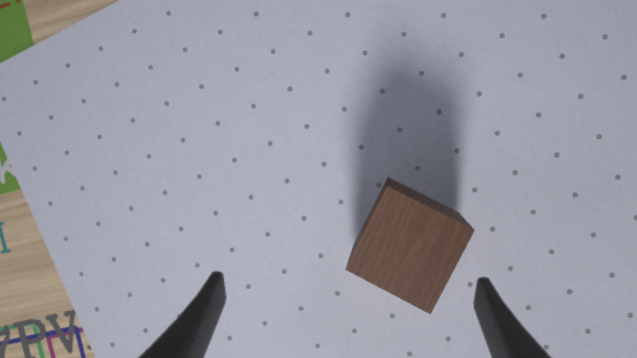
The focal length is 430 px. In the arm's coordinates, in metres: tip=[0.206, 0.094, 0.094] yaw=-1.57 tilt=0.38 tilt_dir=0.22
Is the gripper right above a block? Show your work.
Block: at (409, 245)
Spot straight below the gripper: (362, 238)
Error right in the image ≈ 0.020 m
Error up in the image ≈ -0.002 m
Image right, in the arm's axes = (cos(yaw), sin(yaw)) = (cos(-1.57), sin(-1.57)) = (0.001, -1.000)
Image up, in the arm's axes = (-sin(yaw), cos(yaw)) = (1.000, 0.001)
Move = error right × image right + error up × image up = 0.020 × (0.001, -1.000) + (-0.002) × (1.000, 0.001) = (-0.002, -0.020) m
Goal = tip + move = (0.206, 0.094) + (-0.002, -0.020) = (0.204, 0.074) m
Distance to move = √((-0.002)² + (-0.020)²) = 0.02010 m
Lined up (within 0.02 m)? 0.02010 ≥ 0.02, so no
